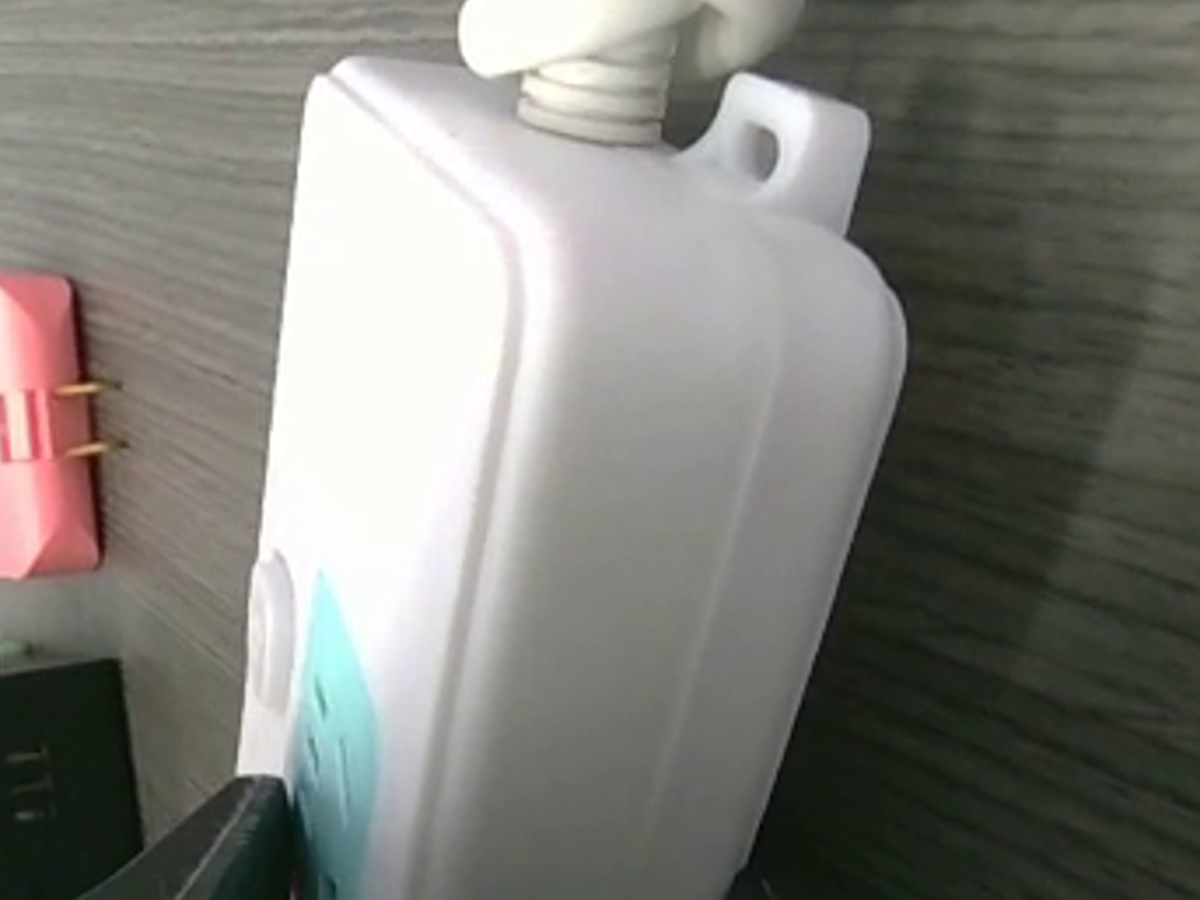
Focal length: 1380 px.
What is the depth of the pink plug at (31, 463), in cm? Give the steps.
Actual size ≈ 6.1 cm
Endpoints: (11, 275), (44, 571)
Size in pixels = √((44 - 11)² + (571 - 275)²) = 298 px
Depth = focal length × actual size / size in pixels = 1380 × 6.1 / 298 = 28.2 cm
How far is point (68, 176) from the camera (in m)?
0.284
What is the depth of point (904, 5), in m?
0.119
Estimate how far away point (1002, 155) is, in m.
0.114
